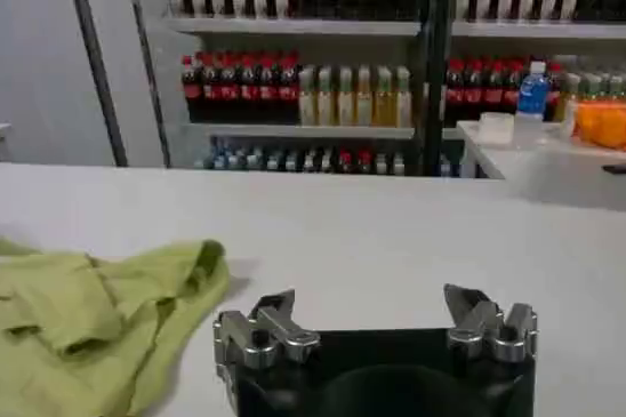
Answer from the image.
At its longest, the blue-capped bottle measures roughly 12.5 cm.
The blue-capped bottle has a width of 6.5 cm.
The blue-capped bottle sits 88.0 cm from the camera.
The orange cloth lies at roughly 95.2 cm from the camera.
